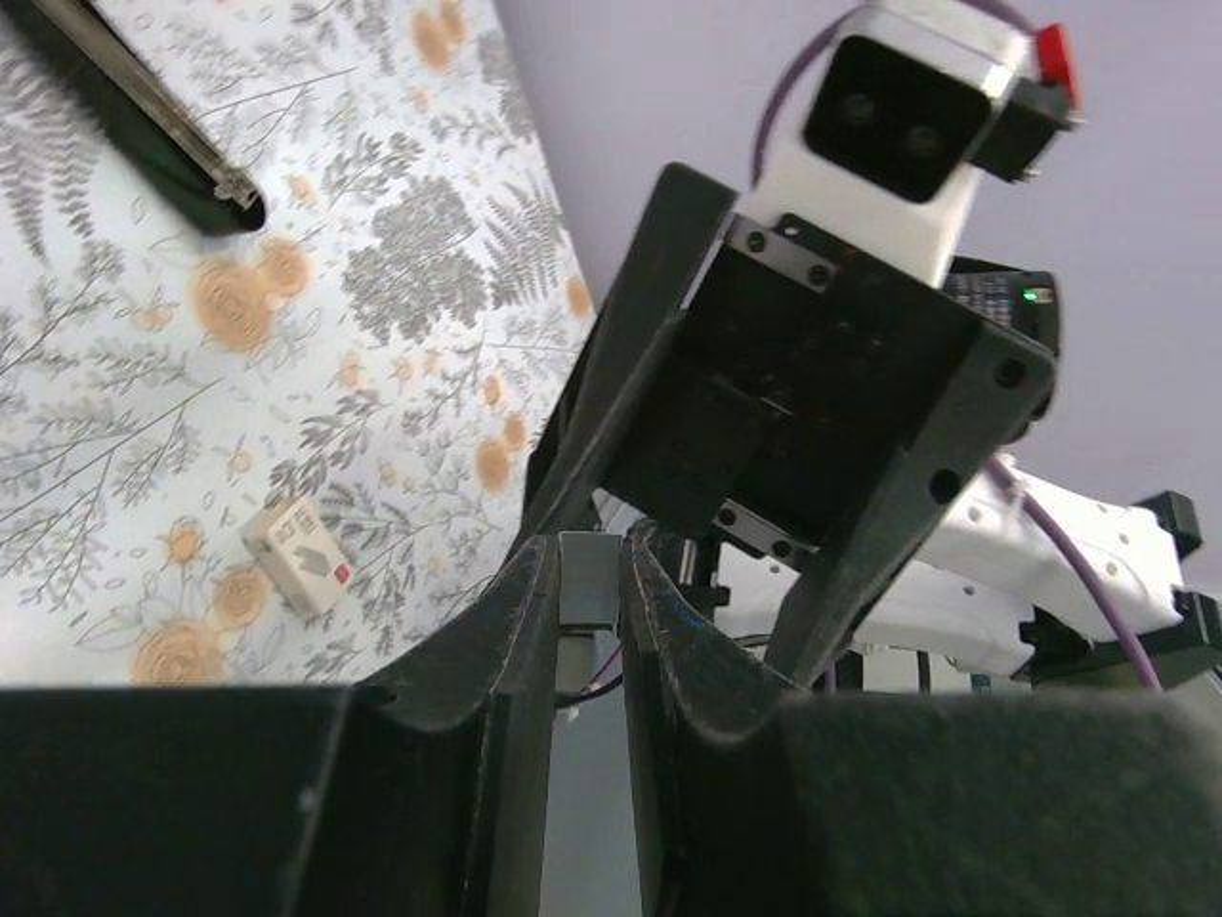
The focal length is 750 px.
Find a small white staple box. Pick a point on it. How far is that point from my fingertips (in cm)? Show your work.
Where the fingertips would meet: at (589, 556), depth ≈ 14.9 cm
Small white staple box: at (291, 543), depth ≈ 36.5 cm
Ahead = object depth - fingertip depth = 36.5 - 14.9 = 21.6 cm
Right of the fingertips ≈ -14.8 cm
Down from the fingertips ≈ 2.0 cm
Distance = √(ahead² + right² + down²) = √(21.6² + (-14.8)² + 2.0²) = 26.3 cm
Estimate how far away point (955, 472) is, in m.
0.18
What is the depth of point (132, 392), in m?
0.32
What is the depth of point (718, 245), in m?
0.20
